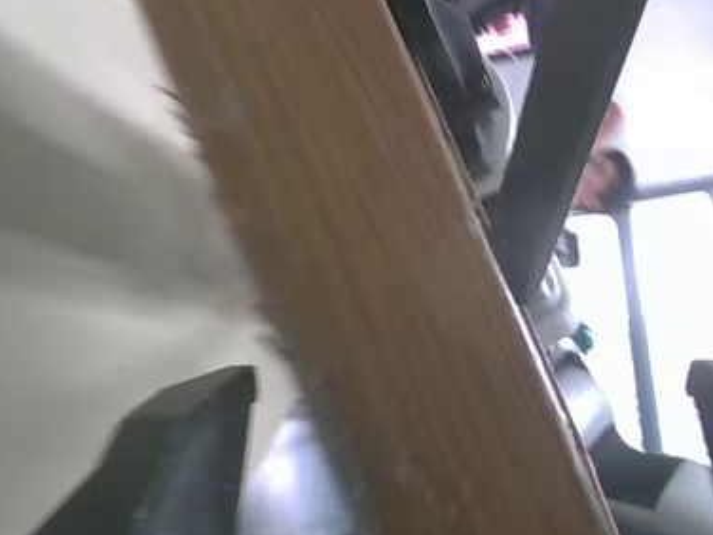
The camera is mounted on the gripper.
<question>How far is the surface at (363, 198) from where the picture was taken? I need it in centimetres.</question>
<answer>Its depth is about 7.7 cm.</answer>
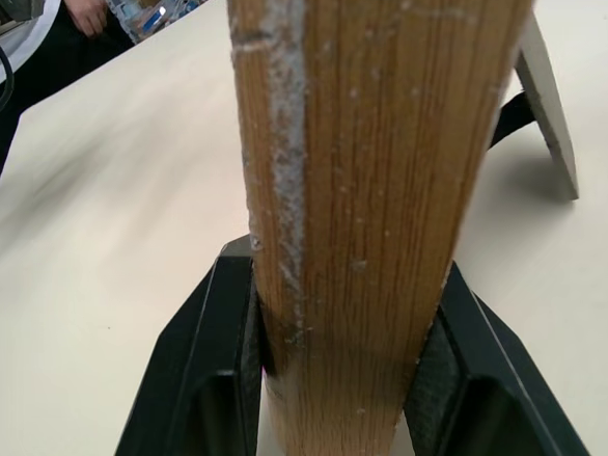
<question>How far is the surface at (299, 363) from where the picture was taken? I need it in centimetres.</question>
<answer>Its depth is about 6.8 cm.</answer>
